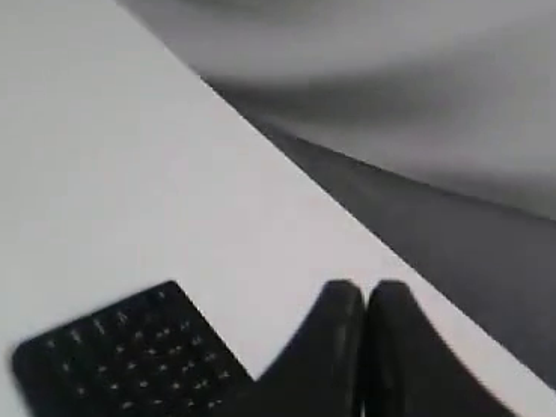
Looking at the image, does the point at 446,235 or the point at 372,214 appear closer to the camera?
the point at 446,235

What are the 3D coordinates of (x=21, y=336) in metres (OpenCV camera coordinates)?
(-0.203, 0.101, 0.630)

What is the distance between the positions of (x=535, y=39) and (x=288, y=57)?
1.191 feet

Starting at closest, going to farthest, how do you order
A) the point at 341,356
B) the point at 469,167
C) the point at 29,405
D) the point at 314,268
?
the point at 341,356, the point at 29,405, the point at 314,268, the point at 469,167

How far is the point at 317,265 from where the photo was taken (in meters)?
0.75

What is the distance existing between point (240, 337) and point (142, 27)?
0.54 metres

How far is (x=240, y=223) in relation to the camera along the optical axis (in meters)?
0.78

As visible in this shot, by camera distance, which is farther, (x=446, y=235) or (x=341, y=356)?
(x=446, y=235)

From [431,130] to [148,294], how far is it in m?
0.46

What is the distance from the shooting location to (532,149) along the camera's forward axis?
866mm

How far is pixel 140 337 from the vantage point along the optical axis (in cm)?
62.8

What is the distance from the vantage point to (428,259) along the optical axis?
3.427 ft

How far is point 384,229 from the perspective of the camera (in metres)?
1.09

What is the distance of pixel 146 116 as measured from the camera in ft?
2.90

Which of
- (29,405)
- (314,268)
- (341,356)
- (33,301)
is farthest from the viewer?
(314,268)

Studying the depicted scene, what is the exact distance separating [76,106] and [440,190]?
470 mm

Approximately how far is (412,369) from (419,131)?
904 millimetres

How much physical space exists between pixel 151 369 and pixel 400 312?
53.1 centimetres

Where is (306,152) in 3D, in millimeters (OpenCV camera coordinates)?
(43, -84, 1122)

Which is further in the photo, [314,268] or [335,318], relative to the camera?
[314,268]

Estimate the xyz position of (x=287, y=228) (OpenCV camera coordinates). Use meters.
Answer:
(0.010, 0.021, 0.786)

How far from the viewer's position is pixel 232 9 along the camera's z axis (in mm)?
1073

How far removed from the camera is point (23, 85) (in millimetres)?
880
